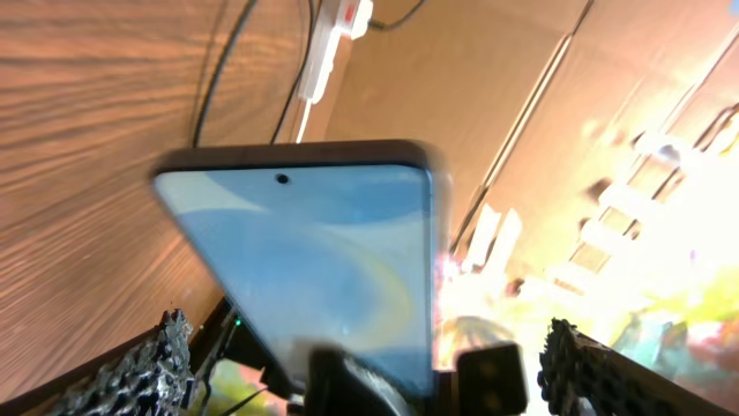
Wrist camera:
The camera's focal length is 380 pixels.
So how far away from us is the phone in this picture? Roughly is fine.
10 centimeters.

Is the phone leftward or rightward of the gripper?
Left.

